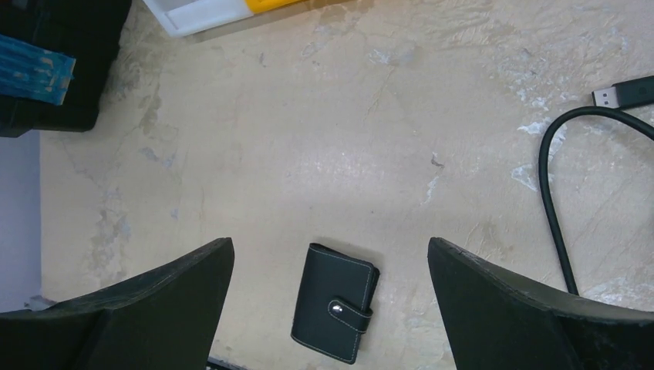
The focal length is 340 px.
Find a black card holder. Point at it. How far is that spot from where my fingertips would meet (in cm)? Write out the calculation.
Where the fingertips would meet: at (328, 249), depth ≈ 14.8 cm
Black card holder: at (332, 317), depth ≈ 33.2 cm
Ahead = object depth - fingertip depth = 33.2 - 14.8 = 18.4 cm
Right of the fingertips ≈ 0.1 cm
Down from the fingertips ≈ 10.1 cm
Distance = √(ahead² + right² + down²) = √(18.4² + 0.1² + 10.1²) = 21.0 cm
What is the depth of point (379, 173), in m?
0.326
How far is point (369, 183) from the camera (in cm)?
33.0
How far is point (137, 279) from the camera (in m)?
0.092
